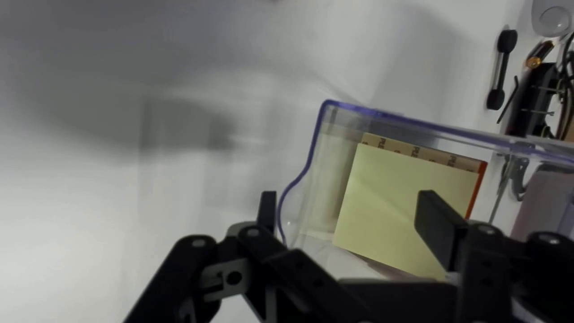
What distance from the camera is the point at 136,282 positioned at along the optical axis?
17.2 cm

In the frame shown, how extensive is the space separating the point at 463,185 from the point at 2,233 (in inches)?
9.12

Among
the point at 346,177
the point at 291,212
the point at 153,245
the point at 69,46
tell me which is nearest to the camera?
the point at 69,46

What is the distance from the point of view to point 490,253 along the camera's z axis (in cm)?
10.0

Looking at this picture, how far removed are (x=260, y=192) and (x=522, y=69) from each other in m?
0.396

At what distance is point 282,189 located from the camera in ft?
0.706

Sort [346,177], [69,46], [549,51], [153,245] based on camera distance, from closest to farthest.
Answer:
[69,46]
[153,245]
[346,177]
[549,51]

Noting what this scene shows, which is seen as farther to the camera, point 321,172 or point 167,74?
point 321,172

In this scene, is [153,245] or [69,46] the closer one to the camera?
[69,46]

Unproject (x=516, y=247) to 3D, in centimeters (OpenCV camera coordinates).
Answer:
(8.2, 3.0, 11.9)

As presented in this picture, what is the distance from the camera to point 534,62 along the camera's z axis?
40.8 centimetres

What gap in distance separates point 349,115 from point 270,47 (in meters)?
0.082

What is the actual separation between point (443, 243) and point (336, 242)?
0.349 feet

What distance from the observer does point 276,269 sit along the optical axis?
9.3 cm

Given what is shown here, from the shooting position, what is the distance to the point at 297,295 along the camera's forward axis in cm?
8.4

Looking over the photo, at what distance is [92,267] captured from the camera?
6.12 inches

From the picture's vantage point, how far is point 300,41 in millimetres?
190

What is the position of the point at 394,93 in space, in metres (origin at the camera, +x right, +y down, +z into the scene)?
(0.083, -0.055, 0.260)

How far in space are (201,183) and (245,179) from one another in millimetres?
27

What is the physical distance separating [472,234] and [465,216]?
0.293 feet

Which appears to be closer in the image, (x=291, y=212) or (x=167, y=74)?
(x=167, y=74)

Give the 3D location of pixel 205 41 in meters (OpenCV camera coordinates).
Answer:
(-0.040, -0.058, 0.157)

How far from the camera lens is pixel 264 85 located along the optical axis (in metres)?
0.184
